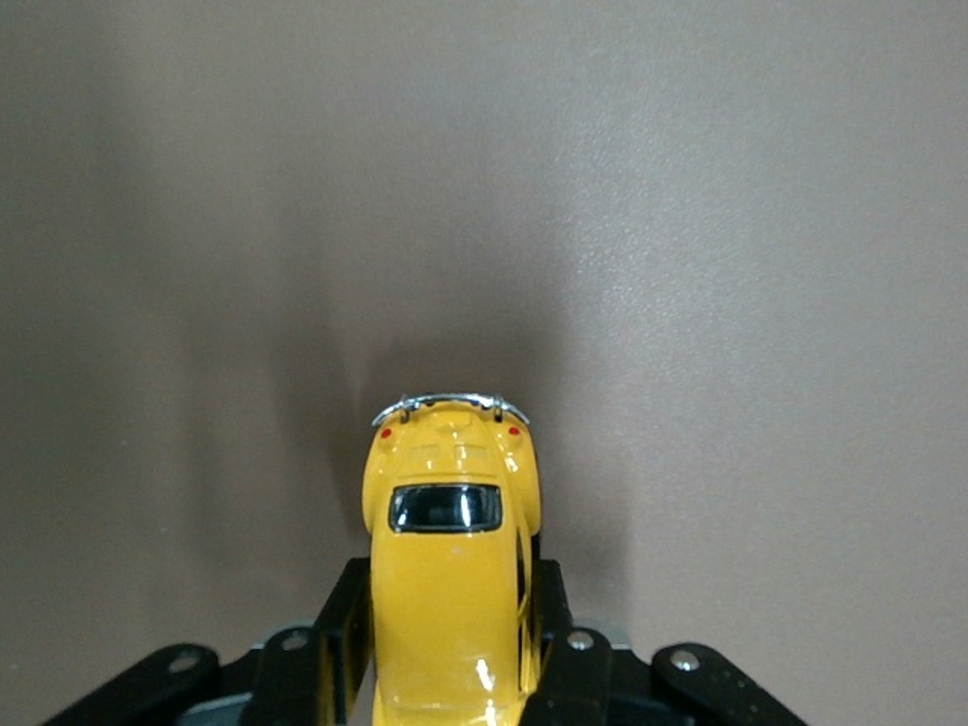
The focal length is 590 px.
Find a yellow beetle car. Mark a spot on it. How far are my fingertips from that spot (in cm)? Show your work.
Where the fingertips would meet: pixel (451, 591), depth: about 16.4 cm
Yellow beetle car: pixel (451, 495), depth: about 13.2 cm
Ahead = object depth - fingertip depth = 13.2 - 16.4 = -3.2 cm
Right of the fingertips: about 0.2 cm
Down from the fingertips: about -3.4 cm
Straight-line distance = sqrt(ahead^2 + right^2 + down^2) = sqrt((-3.2)^2 + 0.2^2 + (-3.4)^2) = 4.7 cm
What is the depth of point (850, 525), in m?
0.16
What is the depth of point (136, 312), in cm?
16.0
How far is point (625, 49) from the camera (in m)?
0.15
